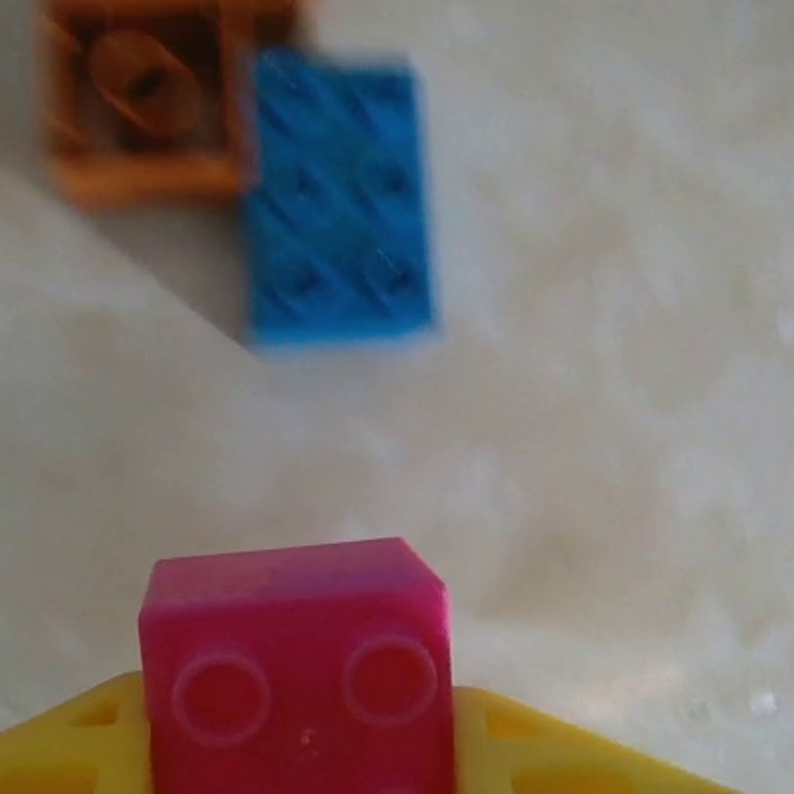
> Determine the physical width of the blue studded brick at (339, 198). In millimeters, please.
approx. 31 mm
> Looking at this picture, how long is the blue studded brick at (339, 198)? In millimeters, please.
approx. 49 mm
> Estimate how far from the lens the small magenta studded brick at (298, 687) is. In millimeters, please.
approx. 74 mm
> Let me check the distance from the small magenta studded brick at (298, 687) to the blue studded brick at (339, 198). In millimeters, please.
approx. 88 mm
